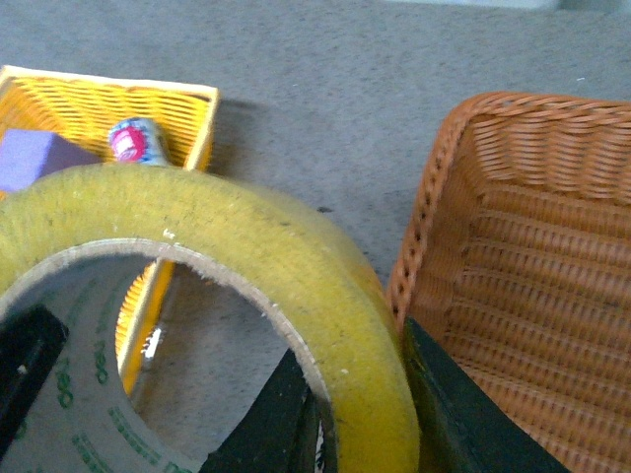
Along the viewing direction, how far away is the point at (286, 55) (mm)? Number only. 385
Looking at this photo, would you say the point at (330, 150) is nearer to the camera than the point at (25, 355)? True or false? false
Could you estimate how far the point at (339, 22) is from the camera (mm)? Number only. 377
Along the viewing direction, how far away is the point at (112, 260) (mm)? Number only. 86
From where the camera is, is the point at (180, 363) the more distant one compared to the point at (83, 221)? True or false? true
